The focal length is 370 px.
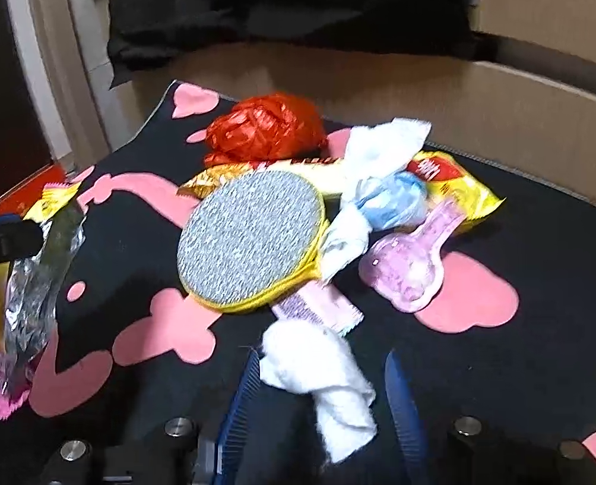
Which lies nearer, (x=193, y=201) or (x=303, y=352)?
(x=303, y=352)

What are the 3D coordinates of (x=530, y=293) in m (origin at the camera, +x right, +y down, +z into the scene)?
(0.145, 0.030, 0.194)

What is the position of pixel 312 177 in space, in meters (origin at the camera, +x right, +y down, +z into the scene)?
(0.011, -0.049, 0.274)

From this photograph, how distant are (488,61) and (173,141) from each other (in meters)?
0.377

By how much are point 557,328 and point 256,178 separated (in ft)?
0.739

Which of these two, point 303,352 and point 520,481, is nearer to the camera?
point 520,481

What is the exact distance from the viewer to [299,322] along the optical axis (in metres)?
0.173

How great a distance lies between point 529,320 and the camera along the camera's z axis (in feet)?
0.593

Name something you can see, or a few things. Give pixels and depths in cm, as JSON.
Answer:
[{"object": "crumpled white tissue", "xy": [324, 382], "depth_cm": 14.8}]

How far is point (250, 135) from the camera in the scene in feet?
0.994

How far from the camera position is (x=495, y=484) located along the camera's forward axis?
5.2cm

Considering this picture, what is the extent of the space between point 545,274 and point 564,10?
21.2 cm

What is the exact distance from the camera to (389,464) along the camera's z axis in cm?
14.0

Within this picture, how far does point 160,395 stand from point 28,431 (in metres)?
0.109

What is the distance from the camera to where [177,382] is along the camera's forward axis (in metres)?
0.190

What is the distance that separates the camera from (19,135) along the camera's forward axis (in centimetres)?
162.2

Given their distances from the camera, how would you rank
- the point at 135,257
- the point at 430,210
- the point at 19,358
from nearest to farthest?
1. the point at 19,358
2. the point at 430,210
3. the point at 135,257

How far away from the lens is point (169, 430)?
75 millimetres
